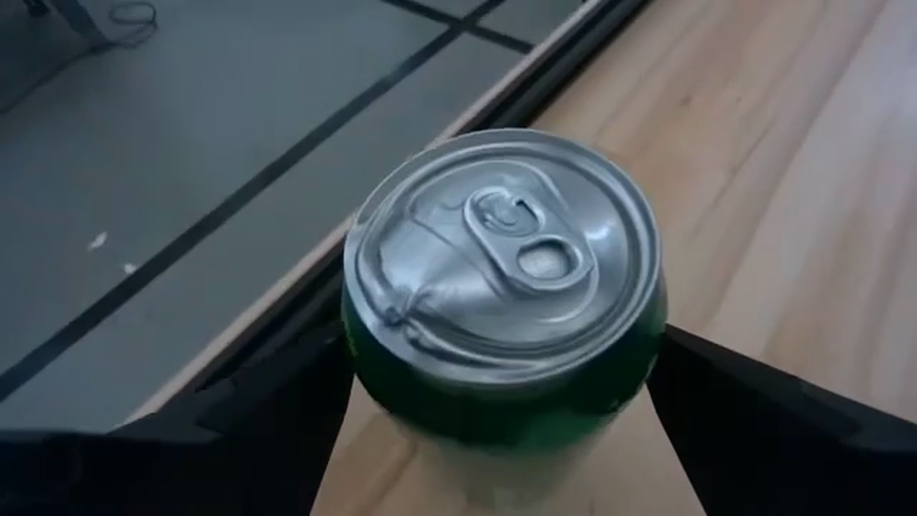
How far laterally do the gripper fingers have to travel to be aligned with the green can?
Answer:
left 0.4 cm
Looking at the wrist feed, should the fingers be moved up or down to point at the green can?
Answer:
up
